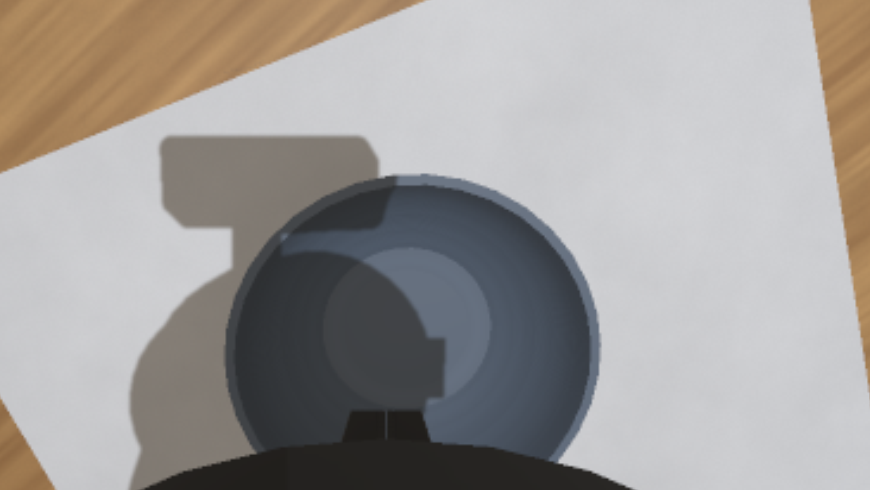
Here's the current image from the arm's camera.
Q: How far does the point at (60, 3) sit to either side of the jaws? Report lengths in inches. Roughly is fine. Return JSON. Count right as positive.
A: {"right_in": -4}
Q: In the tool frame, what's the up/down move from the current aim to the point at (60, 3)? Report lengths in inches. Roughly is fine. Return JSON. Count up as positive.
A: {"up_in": 4}
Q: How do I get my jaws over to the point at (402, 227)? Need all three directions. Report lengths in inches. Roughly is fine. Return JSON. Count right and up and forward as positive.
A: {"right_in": 0, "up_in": 1, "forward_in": 4}
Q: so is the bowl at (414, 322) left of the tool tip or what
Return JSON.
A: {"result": false}
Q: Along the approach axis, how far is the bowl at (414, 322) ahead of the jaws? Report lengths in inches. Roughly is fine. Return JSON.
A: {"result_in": 4}
